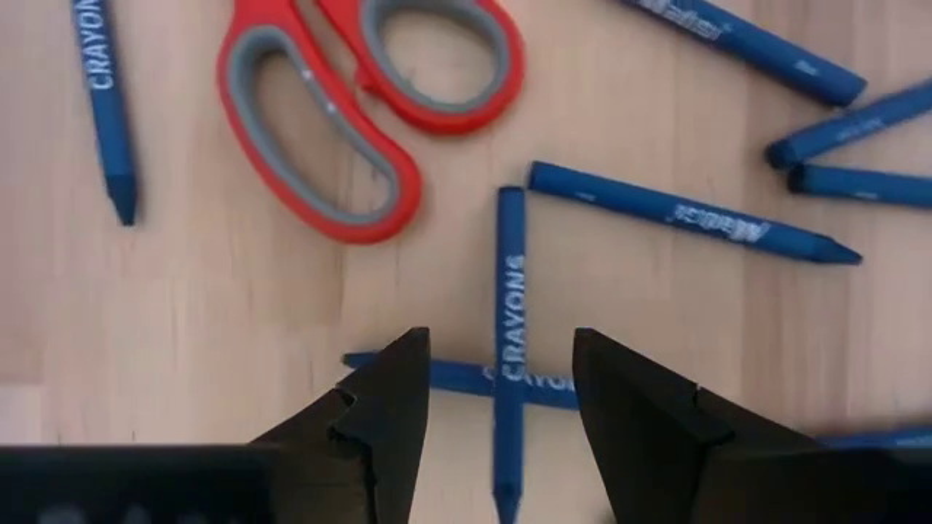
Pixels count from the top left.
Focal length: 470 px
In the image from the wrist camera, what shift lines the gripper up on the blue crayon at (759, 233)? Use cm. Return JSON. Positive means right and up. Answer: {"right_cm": 6.6, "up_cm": 2.1}
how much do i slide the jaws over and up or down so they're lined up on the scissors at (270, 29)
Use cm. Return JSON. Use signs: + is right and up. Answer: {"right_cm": -6.2, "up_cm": 7.1}
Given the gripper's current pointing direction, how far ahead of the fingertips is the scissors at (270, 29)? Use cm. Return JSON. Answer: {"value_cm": 4.5}
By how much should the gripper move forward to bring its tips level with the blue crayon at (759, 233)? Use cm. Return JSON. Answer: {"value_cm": 1.9}
